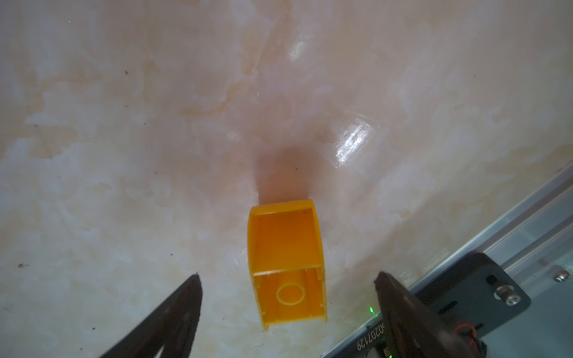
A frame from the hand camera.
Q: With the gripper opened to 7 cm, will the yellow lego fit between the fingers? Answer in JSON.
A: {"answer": true}
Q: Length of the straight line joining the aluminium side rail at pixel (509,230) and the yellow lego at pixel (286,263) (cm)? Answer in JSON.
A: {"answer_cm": 16.4}
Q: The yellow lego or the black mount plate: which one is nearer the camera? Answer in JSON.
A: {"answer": "yellow lego"}
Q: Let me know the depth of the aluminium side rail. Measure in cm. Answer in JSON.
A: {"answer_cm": 14.0}
